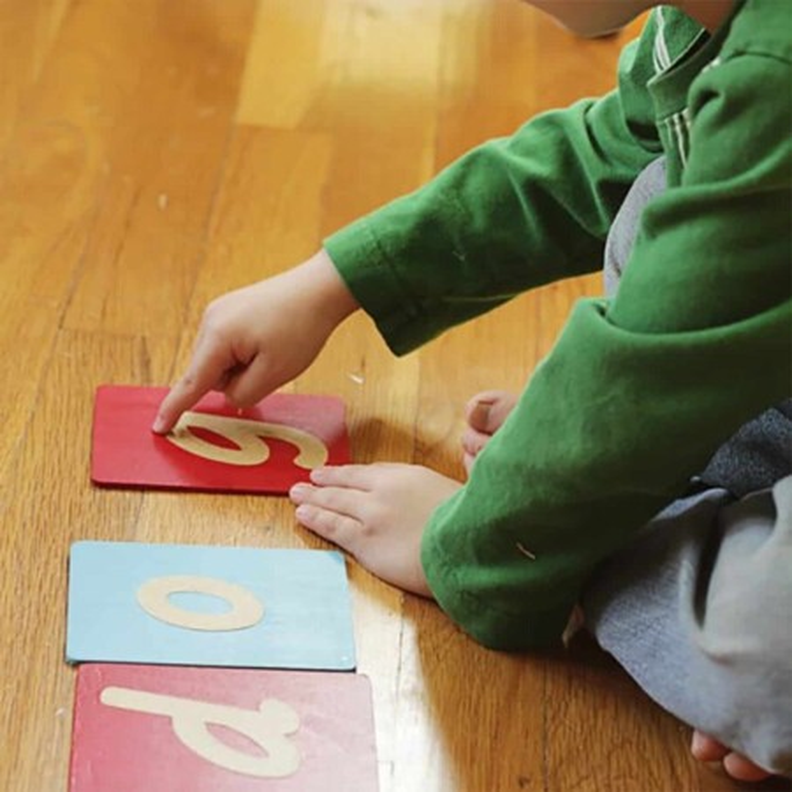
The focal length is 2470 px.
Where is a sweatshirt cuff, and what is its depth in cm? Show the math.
Pixel: (377, 286)
Edges: (342, 229), (414, 347)
Size in pixels = sqrt((414 - 342)^2 + (347 - 229)^2) = 138 px
True size: about 8.0 cm
Distance = focal length * true size / size in pixels = 2470 * 8.0 / 138 = 143.2 cm
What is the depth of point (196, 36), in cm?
187.6
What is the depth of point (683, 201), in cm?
118.4
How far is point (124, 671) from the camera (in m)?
1.26
